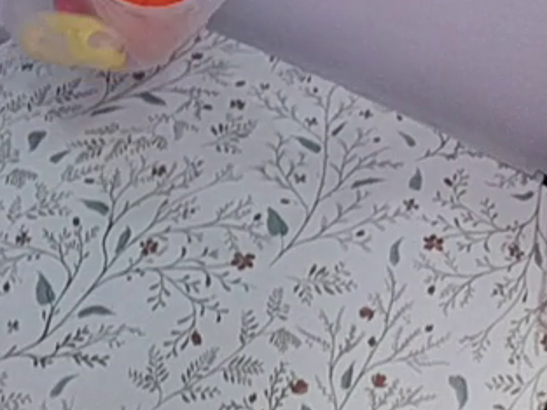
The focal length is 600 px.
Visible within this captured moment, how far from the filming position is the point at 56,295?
42.2 cm

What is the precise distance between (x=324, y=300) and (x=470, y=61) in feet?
1.087

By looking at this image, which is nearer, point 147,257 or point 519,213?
point 147,257

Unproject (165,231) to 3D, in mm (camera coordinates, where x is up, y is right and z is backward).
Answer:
(-22, -88, -479)

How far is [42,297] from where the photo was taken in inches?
16.51

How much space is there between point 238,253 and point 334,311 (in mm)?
89

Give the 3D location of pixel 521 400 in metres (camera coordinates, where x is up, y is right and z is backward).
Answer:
(-0.140, 0.181, -0.392)

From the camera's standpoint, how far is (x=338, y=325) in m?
0.428

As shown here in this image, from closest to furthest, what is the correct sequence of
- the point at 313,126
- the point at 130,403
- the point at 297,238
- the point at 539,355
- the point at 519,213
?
the point at 130,403 → the point at 539,355 → the point at 297,238 → the point at 519,213 → the point at 313,126

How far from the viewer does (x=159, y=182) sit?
1.705 feet

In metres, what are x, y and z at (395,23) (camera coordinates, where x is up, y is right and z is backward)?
(0.199, 0.141, -0.638)

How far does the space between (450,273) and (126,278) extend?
0.840ft

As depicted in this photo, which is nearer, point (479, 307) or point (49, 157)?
point (479, 307)

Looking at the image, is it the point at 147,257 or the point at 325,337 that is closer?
the point at 325,337

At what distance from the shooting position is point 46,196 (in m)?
0.494

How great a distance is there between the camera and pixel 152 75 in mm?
638

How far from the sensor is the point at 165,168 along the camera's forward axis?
1.744ft

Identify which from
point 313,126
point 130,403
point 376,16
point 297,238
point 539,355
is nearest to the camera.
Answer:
point 130,403

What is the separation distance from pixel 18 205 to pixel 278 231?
225mm

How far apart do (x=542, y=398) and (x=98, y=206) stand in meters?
0.386

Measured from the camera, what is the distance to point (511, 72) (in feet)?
1.947

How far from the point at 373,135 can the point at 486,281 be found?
195mm

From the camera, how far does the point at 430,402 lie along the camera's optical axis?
38.8 centimetres
